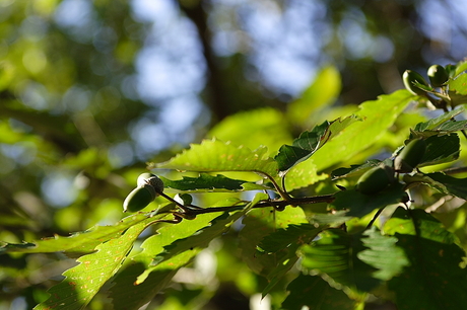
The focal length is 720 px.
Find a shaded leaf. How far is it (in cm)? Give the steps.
Position in the image: (207, 232)
Opposite edges: (154, 262), (267, 196)
Span in pixels = √((267 - 154)² + (262 - 196)²) = 131 px
True span ≈ 5.9 cm
Depth = focal length · true span / span in pixels = 720 · 5.9 / 131 = 32.4 cm
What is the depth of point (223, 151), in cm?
32.9
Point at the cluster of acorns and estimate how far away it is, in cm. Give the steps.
Position in the image: (388, 172)
Opposite edges: (359, 191), (425, 144)
Span in pixels = √((425 - 359)² + (191 - 144)²) = 81 px
True span ≈ 3.6 cm
Depth = focal length · true span / span in pixels = 720 · 3.6 / 81 = 32.0 cm
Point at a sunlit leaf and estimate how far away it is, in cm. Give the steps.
Position in the image: (221, 159)
Opposite edges: (155, 164), (276, 162)
Span in pixels = √((276 - 155)² + (164 - 162)²) = 121 px
True span ≈ 5.6 cm
Depth = focal length · true span / span in pixels = 720 · 5.6 / 121 = 33.3 cm
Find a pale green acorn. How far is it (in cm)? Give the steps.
Position in the image: (143, 192)
Opposite edges: (125, 211), (157, 177)
Span in pixels = √((157 - 125)² + (211 - 177)²) = 47 px
True span ≈ 2.2 cm
Depth = focal length · true span / span in pixels = 720 · 2.2 / 47 = 33.7 cm
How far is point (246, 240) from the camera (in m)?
0.40
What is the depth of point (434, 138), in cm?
35.3
